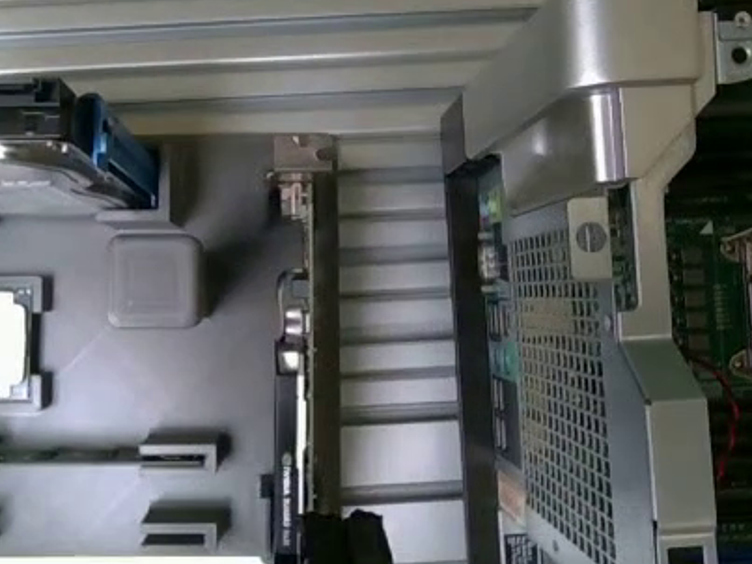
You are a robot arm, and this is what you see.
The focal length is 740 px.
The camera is 0.372 meters above the tabletop.
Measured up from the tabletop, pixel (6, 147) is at 0.155 meters.
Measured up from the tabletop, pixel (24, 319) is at 0.024 meters.
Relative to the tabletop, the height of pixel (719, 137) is 0.021 meters.
